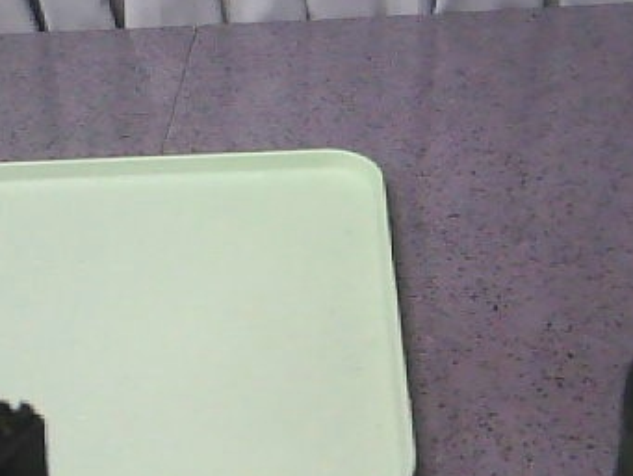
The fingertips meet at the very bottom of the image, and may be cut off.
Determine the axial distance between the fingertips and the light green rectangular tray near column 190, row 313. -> Looks like 29.7 centimeters.
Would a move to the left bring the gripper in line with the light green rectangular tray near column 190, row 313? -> Yes
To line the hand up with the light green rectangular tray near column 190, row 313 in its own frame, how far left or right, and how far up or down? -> Go 6.1 centimeters left and 13.1 centimeters down.
